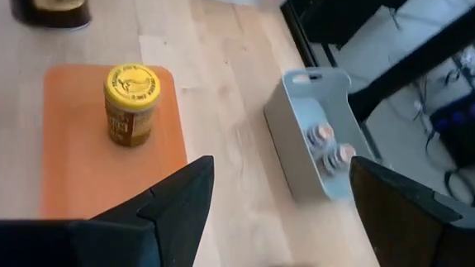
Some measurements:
Input: check: width of the yellow-lidded jar < 110 mm?
(1) No
(2) Yes
Output: 2
Input: Estimate the real-world distance between the yellow-lidded jar at (133, 81) and the grey bin at (307, 102).
(1) 313 mm
(2) 1212 mm
(3) 616 mm
(4) 159 mm
Output: 1
